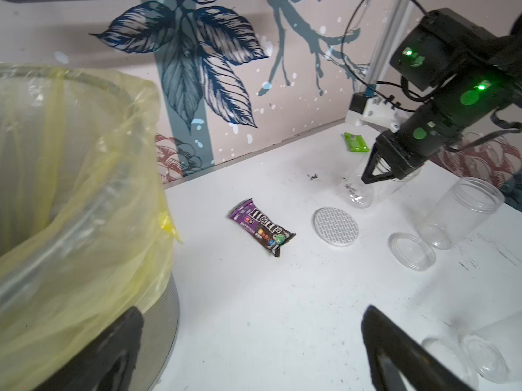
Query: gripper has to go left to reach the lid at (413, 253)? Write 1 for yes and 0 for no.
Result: 0
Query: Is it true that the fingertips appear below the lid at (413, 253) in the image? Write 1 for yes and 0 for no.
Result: 1
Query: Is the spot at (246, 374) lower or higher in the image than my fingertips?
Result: lower
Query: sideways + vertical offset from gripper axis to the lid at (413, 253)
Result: right: 30.3 centimetres / down: 19.2 centimetres
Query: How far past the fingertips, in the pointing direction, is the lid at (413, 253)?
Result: 25.1 centimetres
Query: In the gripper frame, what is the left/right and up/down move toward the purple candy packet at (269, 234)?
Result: right: 3.7 centimetres / down: 15.8 centimetres
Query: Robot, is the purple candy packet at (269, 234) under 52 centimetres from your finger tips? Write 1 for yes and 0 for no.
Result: 1
